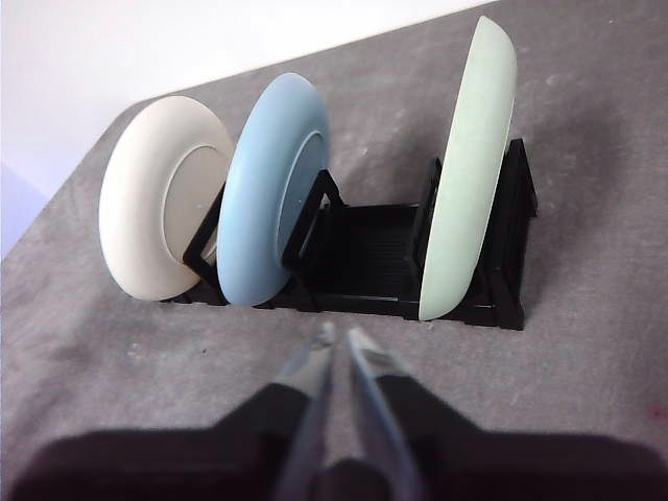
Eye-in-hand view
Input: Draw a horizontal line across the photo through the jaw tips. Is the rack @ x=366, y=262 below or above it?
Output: In the photo, the rack @ x=366, y=262 is above the jaw tips.
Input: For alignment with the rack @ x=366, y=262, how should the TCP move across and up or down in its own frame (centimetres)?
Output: Move 2.4 centimetres right and 10.1 centimetres down.
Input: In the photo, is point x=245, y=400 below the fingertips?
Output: Yes.
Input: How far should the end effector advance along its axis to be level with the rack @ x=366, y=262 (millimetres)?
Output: Approx. 296 millimetres.
